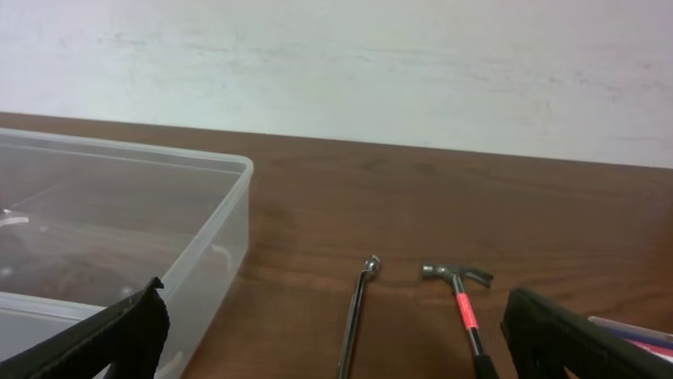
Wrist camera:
deeper object, point (181, 51) vs point (514, 286)	Point (181, 51)
point (540, 135) camera depth	590 mm
sensor-to-point (580, 25) distance	503 mm
